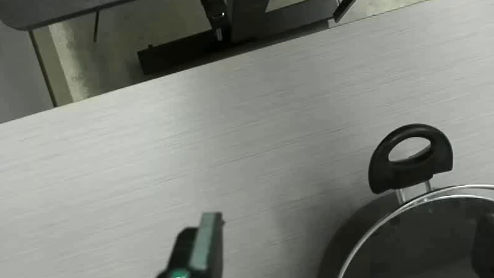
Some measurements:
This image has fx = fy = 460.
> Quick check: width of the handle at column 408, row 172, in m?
0.075
